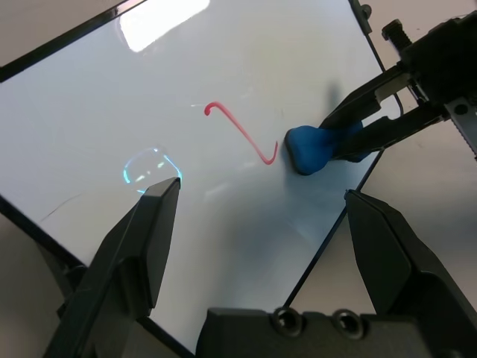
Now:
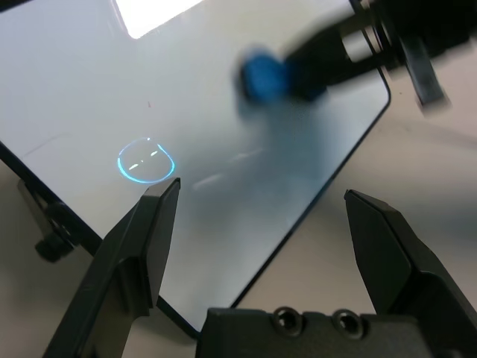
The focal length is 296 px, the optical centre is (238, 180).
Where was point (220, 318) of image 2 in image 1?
on the gripper
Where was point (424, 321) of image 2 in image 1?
on the gripper
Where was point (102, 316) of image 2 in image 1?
on the gripper
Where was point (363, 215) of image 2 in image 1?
on the gripper
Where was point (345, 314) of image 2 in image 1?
on the gripper
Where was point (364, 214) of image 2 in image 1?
on the gripper
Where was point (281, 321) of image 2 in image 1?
on the gripper
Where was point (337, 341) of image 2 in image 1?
on the gripper
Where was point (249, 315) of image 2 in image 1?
on the gripper
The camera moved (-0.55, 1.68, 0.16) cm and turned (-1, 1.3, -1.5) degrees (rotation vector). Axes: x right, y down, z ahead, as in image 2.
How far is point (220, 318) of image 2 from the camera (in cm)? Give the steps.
Same point in image 1: it moves with the camera, so can't triangulate
Depth ~ 6.0 cm
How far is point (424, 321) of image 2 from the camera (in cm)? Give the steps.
Same point in image 1: it moves with the camera, so can't triangulate
Depth ~ 8.0 cm
